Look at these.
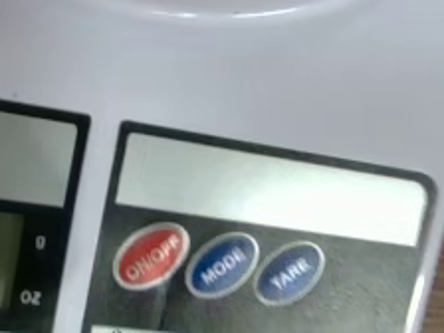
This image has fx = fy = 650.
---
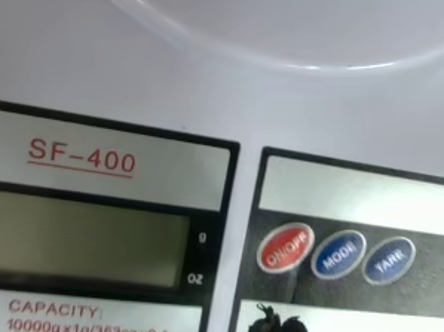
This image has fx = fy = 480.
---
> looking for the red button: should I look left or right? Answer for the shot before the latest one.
left
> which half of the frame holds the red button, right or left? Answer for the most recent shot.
right
